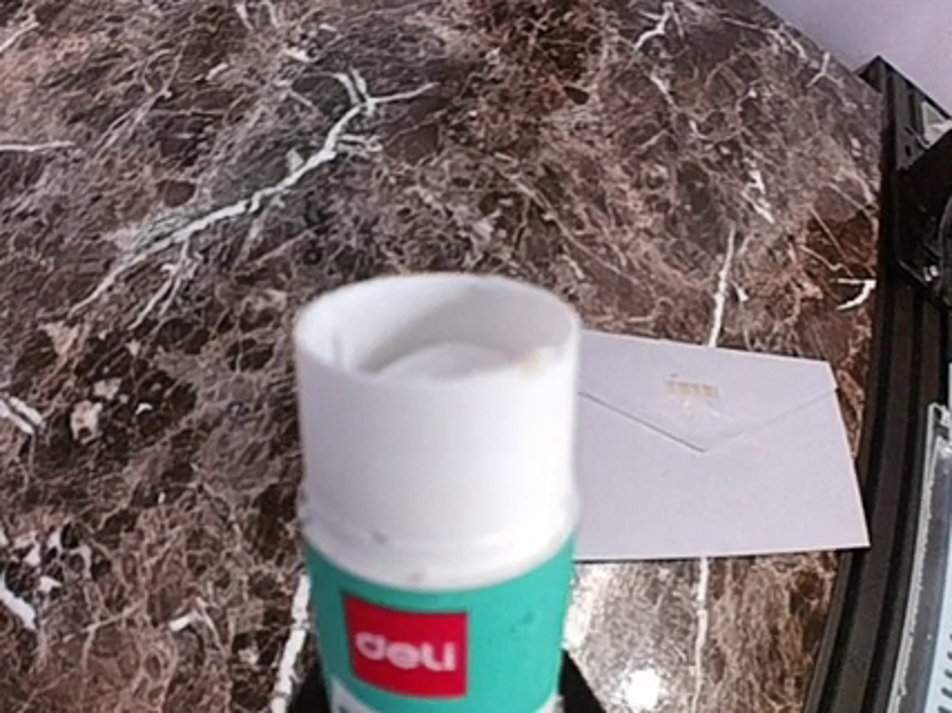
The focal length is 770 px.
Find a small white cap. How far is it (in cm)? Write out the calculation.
Location: (435, 377)
Edges: (302, 426), (574, 426)
Size in the image = 574 - 302 = 272 px
True size ≈ 1.9 cm
Distance from the camera = focal length · true size / size in the image = 770 · 1.9 / 272 = 5.4 cm
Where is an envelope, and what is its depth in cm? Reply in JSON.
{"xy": [714, 453], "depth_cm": 34.0}
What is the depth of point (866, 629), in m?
0.32
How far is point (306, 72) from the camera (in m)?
0.39
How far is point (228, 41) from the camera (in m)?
0.38
